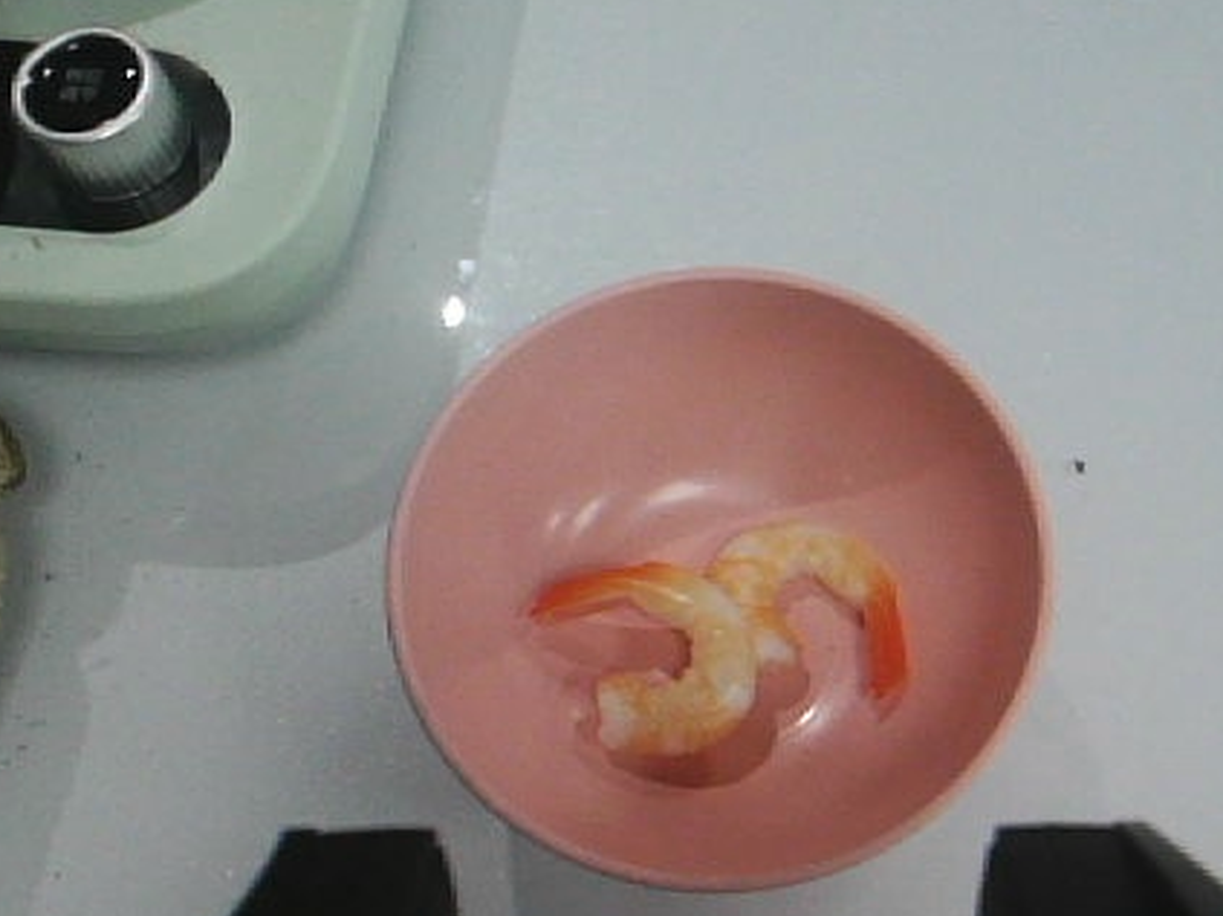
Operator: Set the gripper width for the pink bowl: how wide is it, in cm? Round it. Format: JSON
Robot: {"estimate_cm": 13}
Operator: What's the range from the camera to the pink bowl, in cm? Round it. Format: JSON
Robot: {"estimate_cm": 34}
